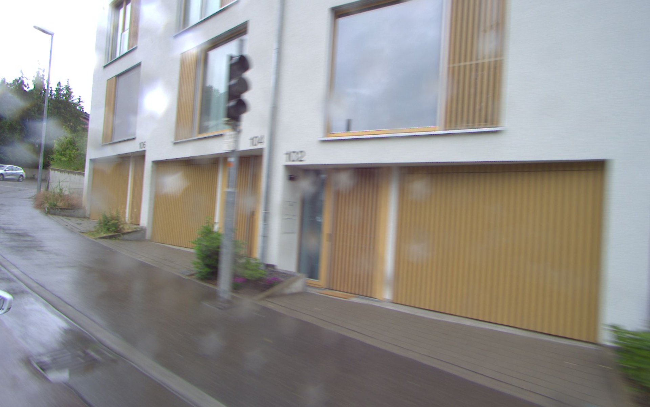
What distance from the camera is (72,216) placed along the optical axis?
12.3 m

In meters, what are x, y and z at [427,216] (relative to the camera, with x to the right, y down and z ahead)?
(1.66, 0.07, 5.48)

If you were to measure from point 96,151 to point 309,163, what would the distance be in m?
10.7

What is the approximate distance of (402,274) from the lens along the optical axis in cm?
566

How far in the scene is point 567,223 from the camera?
450 centimetres

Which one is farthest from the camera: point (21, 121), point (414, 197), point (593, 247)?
point (21, 121)

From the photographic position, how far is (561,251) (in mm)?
4501

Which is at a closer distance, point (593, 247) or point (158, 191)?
point (593, 247)

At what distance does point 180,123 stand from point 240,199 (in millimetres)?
2937

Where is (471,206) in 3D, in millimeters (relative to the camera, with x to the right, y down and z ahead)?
(2223, -94, 5137)

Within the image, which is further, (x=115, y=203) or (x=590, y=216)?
(x=115, y=203)

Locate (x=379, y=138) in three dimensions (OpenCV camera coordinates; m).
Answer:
(0.87, -1.16, 5.47)

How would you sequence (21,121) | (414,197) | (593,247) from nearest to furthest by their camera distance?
(593,247)
(414,197)
(21,121)

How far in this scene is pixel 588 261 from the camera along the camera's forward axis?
4.34 m

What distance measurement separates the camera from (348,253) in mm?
6202

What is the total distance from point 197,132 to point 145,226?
433cm

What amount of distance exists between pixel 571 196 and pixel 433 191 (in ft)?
6.00

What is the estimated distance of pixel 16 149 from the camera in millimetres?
37896

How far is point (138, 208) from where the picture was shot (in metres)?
11.1

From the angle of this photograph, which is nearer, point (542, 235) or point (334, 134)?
point (542, 235)

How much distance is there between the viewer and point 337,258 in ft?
20.8

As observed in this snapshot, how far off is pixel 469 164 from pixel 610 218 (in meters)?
1.81

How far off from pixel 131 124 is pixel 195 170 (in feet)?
13.2
